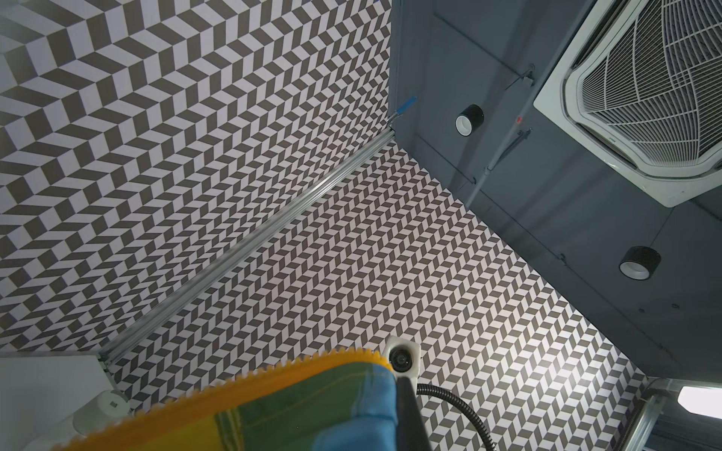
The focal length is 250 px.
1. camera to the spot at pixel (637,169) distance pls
45.7 inches.
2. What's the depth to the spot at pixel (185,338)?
24.8 inches.
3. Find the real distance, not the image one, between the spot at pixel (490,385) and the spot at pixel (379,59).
31.2 inches.
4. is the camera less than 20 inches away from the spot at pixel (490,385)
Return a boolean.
False
